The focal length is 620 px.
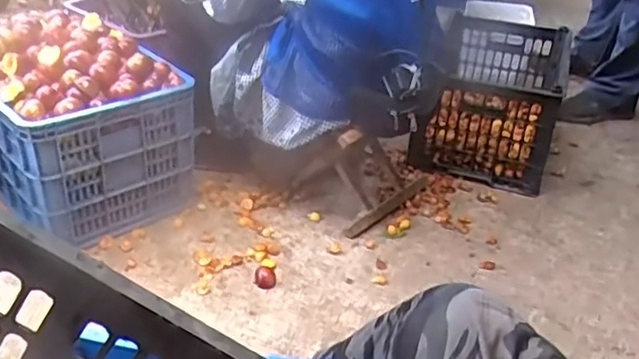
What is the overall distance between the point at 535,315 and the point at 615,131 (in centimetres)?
105.0

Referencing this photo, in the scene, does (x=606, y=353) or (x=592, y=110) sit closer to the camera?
(x=606, y=353)

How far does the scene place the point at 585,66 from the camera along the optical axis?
2.451 meters

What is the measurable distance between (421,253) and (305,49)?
521 millimetres

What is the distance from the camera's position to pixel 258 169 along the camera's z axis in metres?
1.656

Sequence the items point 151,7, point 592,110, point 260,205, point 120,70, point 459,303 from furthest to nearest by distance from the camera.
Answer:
point 592,110
point 151,7
point 260,205
point 120,70
point 459,303

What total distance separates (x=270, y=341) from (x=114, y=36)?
0.777 m

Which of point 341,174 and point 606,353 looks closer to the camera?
point 606,353

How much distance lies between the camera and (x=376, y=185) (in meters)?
1.606

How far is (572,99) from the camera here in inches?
86.21

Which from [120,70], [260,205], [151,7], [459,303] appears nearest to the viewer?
[459,303]

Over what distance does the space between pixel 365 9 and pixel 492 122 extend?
72.3 cm

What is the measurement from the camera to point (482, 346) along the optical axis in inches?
20.32

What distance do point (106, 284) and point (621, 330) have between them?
43.49 inches

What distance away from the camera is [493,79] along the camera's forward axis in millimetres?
2151

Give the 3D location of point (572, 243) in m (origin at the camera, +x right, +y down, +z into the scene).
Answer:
(0.598, 0.150, 1.475)

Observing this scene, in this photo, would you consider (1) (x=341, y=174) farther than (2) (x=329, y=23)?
Yes

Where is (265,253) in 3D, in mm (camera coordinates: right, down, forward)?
(-116, 159, 1334)

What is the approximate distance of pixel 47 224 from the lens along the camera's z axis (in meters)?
1.253

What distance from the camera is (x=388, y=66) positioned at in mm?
1204

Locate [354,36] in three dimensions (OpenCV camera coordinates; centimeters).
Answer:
(6.5, -26.9, 115.7)

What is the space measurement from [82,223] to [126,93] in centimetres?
29.7

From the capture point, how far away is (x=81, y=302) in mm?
445
